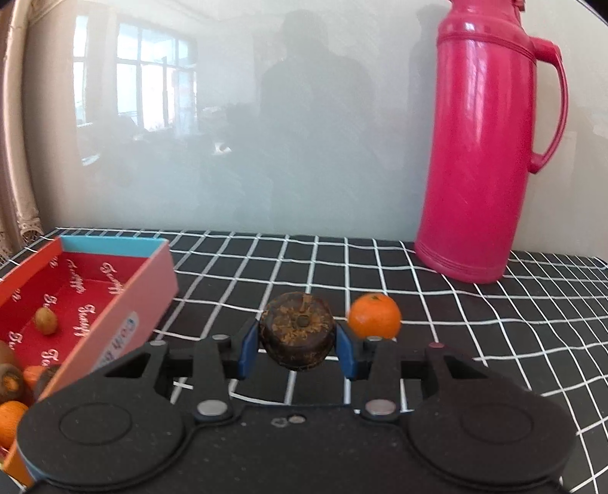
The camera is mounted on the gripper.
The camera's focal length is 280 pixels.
**Estimate depth: the small orange tangerine at column 375, row 315.**
19.9 cm.

**The white grid at column 437, row 304 is how far from the camera?**
25.7 cm.

**Which of the red cardboard box at column 94, row 289 or the dark brown round dried fruit at column 297, row 330 is the shorter distance from the camera?**
The dark brown round dried fruit.

**I'm trying to tell which is farther from the camera, the black grid-patterned table at column 495, row 324 or point column 440, row 381.**
The black grid-patterned table at column 495, row 324.

**The tall pink plastic thermos at column 492, row 151 is how far from the camera?**
23.8 cm.

**Please report the distance between the lens and point column 287, row 163.**
38.7 cm.

**I need to know: is point column 459, row 196 over 50 cm from the camera?**
No.

**Is point column 529, row 188 or is point column 279, row 323 the farther one from the camera?**
Point column 529, row 188.

